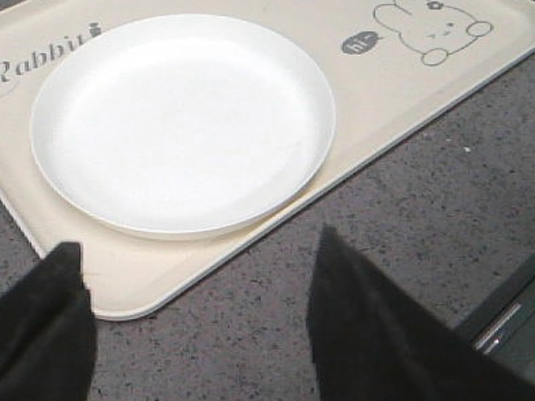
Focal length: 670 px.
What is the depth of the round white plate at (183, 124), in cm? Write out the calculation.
Actual span ≈ 17.9 cm
Edge pixels: (32, 126), (333, 126)
Span in the image = 333 - 32 = 301 px
Distance = focal length · actual span / span in the image = 670 · 17.9 / 301 = 39.8 cm
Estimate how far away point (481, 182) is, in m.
0.38
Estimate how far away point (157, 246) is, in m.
0.36
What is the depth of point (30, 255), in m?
0.36
